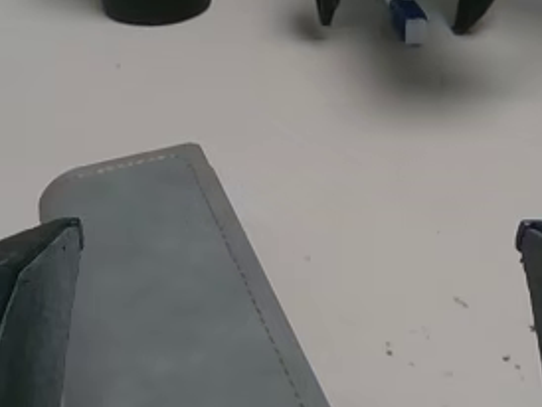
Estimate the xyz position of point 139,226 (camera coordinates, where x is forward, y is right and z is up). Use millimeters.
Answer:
(250, -42, -7)

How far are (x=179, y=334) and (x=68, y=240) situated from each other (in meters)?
0.091

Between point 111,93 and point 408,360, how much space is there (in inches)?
8.13

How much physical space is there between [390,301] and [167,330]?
75mm

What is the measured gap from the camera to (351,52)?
1.319 ft

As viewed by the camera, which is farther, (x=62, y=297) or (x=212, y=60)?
(x=212, y=60)

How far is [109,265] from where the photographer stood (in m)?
0.238

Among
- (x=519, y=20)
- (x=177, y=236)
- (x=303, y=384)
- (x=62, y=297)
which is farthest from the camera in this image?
(x=519, y=20)

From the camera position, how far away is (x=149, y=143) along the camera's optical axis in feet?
1.084

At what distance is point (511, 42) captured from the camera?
1.334 ft

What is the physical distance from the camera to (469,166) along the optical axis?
311mm

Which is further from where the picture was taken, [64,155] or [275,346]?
[64,155]

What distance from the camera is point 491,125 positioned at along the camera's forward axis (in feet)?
1.105

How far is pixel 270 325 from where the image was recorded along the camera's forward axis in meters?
0.220

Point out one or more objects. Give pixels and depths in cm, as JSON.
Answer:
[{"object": "case", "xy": [184, 317], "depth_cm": 21.2}, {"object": "pen", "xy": [398, 12], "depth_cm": 41.1}]

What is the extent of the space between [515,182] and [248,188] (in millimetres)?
102

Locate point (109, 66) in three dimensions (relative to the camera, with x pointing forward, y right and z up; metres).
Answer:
(0.395, -0.082, 0.070)

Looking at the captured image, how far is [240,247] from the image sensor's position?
245 mm
